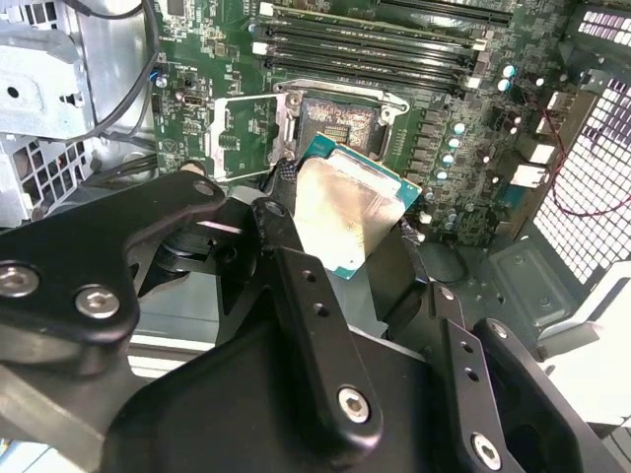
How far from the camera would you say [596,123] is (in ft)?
0.828

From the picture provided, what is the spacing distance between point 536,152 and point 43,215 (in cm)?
36.3

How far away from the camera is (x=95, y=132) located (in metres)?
0.242

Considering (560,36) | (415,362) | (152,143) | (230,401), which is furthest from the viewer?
(152,143)

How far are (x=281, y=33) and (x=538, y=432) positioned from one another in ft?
0.863

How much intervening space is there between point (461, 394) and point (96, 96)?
0.339 meters

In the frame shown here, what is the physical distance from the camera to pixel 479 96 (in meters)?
0.290

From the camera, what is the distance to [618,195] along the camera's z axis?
22.9cm

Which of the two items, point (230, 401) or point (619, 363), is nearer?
point (230, 401)

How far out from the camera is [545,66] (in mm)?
276

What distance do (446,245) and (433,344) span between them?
0.941 ft

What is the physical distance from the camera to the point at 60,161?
29.5cm

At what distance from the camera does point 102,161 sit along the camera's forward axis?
0.346 m

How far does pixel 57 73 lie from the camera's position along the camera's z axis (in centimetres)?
20.8

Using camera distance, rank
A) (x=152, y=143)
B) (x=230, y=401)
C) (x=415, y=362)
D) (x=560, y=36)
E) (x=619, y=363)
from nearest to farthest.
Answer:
(x=230, y=401) < (x=415, y=362) < (x=619, y=363) < (x=560, y=36) < (x=152, y=143)

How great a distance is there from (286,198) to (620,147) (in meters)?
0.223

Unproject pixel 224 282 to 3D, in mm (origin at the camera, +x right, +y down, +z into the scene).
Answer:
(-25, 13, 109)

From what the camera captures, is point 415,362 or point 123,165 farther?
point 123,165

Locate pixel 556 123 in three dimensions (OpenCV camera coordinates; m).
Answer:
(0.178, -0.081, 0.284)

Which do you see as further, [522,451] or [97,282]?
[522,451]

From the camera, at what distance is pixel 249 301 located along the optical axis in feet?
0.312

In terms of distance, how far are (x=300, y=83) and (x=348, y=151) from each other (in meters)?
0.171

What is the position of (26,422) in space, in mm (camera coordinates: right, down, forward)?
(-41, 26, 55)
